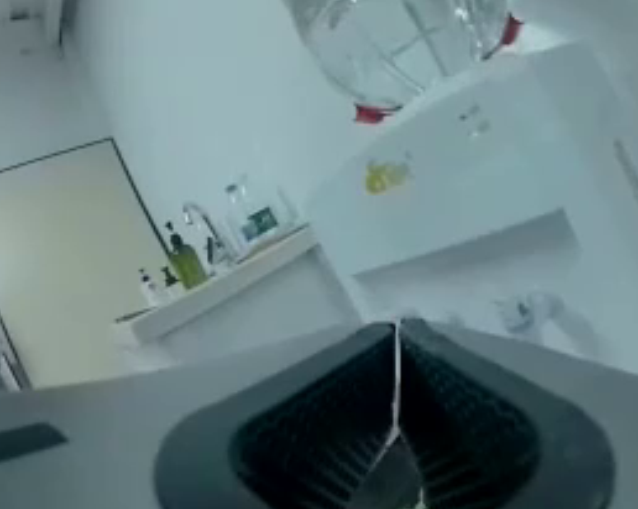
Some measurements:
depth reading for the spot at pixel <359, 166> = 32.6 centimeters
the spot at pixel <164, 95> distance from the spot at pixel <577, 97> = 146.8 centimeters
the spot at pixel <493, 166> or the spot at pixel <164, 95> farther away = the spot at pixel <164, 95>
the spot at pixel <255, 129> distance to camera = 100.5 centimeters
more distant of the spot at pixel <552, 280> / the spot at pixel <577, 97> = the spot at pixel <552, 280>
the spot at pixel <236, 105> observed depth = 102.3 centimeters
